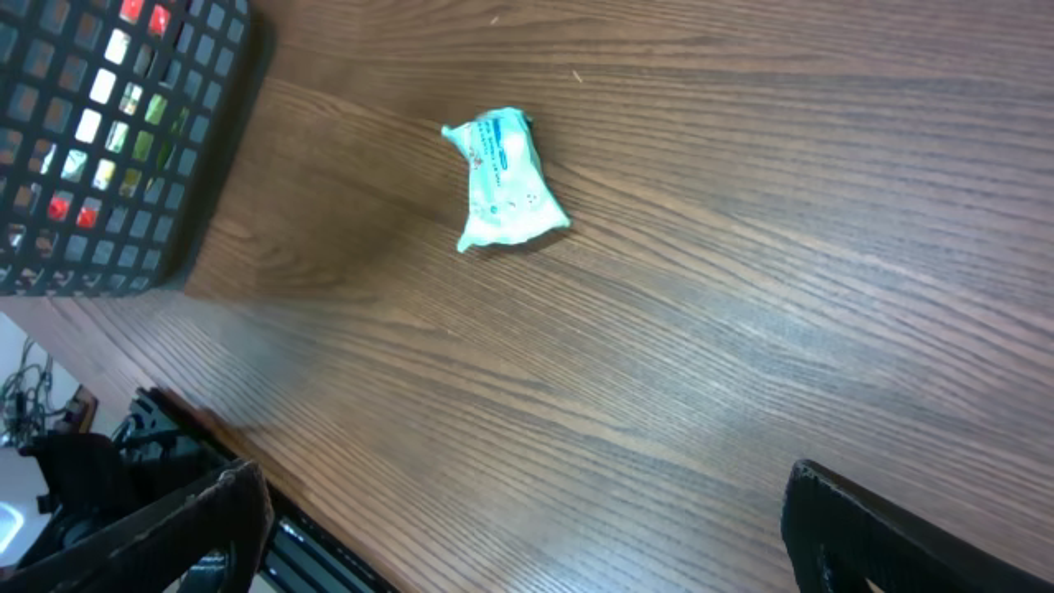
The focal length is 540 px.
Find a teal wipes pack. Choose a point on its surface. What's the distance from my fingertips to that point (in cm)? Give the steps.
Where the fingertips would meet: at (520, 490), depth ≈ 9.5 cm
Teal wipes pack: at (514, 208), depth ≈ 40.1 cm
Ahead = object depth - fingertip depth = 40.1 - 9.5 = 30.6 cm
Right of the fingertips ≈ -0.5 cm
Down from the fingertips ≈ -9.9 cm
Straight-line distance = √(ahead² + right² + down²) = √(30.6² + (-0.5)² + (-9.9)²) = 32.2 cm
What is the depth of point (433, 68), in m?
0.491
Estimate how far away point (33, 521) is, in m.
0.356
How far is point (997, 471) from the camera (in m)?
0.289
